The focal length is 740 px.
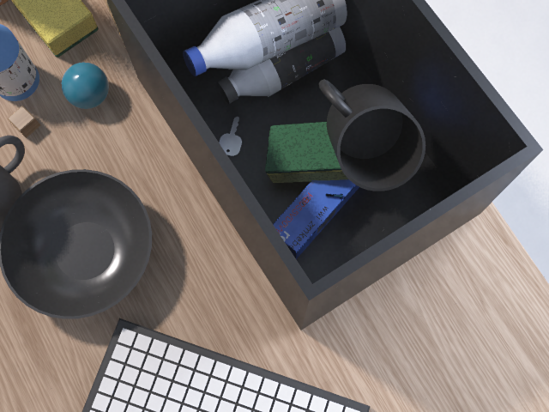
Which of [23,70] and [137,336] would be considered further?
[23,70]

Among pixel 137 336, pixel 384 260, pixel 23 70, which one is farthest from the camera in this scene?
pixel 23 70

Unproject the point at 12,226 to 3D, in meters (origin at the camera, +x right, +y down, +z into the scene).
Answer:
(-0.303, 0.023, 0.854)

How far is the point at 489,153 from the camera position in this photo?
761 millimetres

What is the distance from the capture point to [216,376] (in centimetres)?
82.5

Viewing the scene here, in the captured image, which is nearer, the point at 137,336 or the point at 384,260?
the point at 384,260

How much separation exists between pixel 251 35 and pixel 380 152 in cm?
19.2

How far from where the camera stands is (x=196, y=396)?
81.9 centimetres

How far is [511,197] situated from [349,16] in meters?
0.922

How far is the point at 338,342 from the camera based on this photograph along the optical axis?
0.852 metres

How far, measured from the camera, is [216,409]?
81.8cm

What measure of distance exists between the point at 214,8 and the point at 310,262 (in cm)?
32.4

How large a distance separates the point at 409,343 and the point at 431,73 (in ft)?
1.009

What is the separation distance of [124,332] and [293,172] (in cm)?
26.5

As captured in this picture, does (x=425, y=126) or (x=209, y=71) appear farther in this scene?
(x=209, y=71)

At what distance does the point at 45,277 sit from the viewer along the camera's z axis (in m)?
0.865

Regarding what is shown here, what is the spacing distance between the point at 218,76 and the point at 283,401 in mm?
409

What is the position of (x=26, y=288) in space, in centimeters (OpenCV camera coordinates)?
(-28.3, 9.4, 84.1)

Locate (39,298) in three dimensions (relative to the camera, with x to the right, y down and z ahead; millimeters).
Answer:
(-267, 105, 841)

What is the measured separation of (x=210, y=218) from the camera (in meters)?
0.894

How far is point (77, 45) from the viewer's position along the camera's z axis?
3.149ft

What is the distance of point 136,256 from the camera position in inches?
33.99

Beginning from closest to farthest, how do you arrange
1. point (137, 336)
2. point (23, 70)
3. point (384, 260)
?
point (384, 260) → point (137, 336) → point (23, 70)
